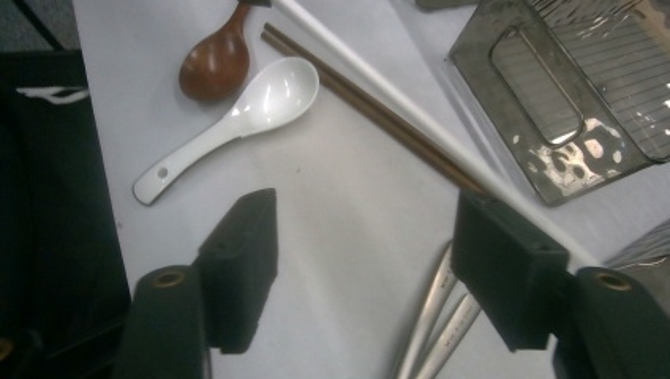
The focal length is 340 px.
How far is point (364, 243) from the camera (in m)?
0.213
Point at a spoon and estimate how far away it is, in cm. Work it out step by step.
Position in the image: (215, 67)
Opposite edges: (206, 38), (244, 78)
Size in the image = sqrt((244 - 206)^2 + (78 - 38)^2) = 55 px
True size ≈ 3.7 cm
Distance = focal length * true size / size in the image = 340 * 3.7 / 55 = 22.9 cm
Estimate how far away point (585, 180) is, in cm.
21.2
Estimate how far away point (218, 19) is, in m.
0.259
